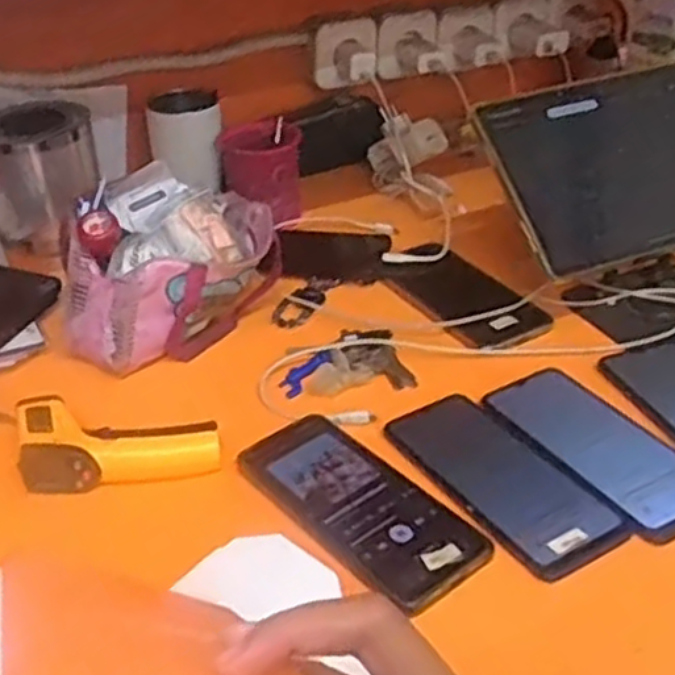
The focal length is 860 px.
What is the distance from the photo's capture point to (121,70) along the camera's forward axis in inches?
36.59

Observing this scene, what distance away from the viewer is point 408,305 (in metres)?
0.779

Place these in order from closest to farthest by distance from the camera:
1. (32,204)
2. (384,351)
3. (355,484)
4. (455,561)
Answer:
(455,561) → (355,484) → (384,351) → (32,204)

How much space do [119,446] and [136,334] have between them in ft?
0.399

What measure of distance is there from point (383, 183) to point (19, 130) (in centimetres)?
40.6

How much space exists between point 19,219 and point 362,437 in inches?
18.49

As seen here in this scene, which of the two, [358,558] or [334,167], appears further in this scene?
[334,167]

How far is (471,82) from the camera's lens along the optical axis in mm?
1043

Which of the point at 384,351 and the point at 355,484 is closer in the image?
the point at 355,484

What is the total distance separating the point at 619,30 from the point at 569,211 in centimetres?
33.2

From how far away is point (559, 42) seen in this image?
1.056m

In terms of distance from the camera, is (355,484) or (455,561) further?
(355,484)

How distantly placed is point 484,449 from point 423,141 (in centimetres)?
49.2

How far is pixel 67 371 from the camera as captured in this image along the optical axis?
0.696 m

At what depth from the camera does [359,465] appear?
1.981 feet

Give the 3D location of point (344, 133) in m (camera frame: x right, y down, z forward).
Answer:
(0.007, -0.244, 1.022)

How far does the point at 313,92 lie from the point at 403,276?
1.051 ft

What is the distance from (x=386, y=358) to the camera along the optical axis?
71.2 cm

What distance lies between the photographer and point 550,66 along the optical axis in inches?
40.59

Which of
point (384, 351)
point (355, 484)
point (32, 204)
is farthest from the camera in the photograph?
point (32, 204)

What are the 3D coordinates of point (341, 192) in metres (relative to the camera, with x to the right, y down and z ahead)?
(0.004, -0.169, 0.997)

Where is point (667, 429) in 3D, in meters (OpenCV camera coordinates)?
(0.229, 0.062, 0.644)

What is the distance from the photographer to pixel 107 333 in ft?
2.227
